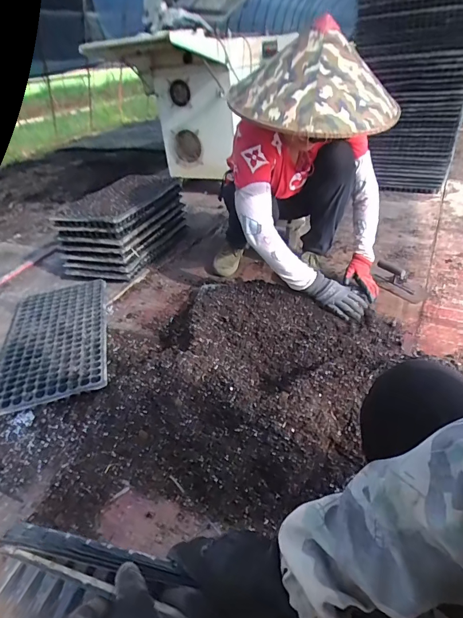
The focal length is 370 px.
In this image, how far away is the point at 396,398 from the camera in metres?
0.389

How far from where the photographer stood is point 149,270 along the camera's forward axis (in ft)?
4.682

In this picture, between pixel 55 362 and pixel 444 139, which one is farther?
pixel 444 139

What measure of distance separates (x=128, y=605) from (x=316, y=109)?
2.915 feet

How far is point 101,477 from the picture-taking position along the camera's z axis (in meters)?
0.741

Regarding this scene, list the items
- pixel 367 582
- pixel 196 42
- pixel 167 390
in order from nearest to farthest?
pixel 367 582, pixel 167 390, pixel 196 42

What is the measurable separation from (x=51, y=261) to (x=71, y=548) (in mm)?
1442

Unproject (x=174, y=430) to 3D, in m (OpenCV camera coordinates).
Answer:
(-0.117, 0.251, 0.768)

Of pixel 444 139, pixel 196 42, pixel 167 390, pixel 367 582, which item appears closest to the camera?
pixel 367 582

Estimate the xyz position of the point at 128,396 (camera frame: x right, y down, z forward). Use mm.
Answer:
(-231, 197, 839)

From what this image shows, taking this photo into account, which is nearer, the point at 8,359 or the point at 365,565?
the point at 365,565

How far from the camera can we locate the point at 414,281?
1.282 meters

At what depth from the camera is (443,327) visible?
41.70 inches

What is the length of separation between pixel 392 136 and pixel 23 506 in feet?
7.580

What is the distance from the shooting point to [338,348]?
0.945m

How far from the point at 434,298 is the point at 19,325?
128.7 cm

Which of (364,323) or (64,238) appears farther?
(64,238)

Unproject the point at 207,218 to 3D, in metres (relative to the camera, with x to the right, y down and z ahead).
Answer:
(-0.129, -0.477, 1.973)

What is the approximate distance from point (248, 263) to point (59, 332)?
704 mm

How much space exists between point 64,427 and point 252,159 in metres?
0.826

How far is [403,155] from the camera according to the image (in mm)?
2131

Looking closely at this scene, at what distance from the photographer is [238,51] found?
214.0 centimetres

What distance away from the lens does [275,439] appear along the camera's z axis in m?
0.731
